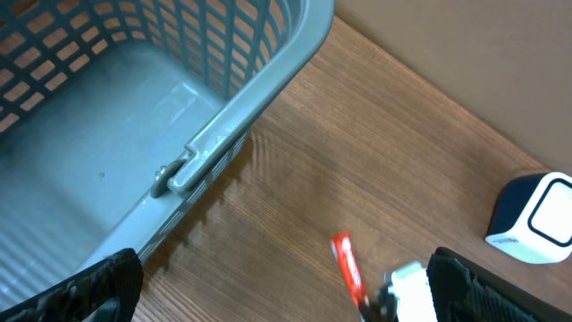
[INFO] viewer distance to the point at column 557, row 183: 40.1 centimetres
[INFO] the point at column 50, row 268 camera range: 33.4 centimetres
[INFO] proximity winner the point at column 180, row 266 vs the point at column 213, row 119: the point at column 213, row 119
[INFO] the point at column 127, row 270 distance to camera: 8.7 centimetres
[INFO] depth at the point at column 509, row 17: 36.2 centimetres
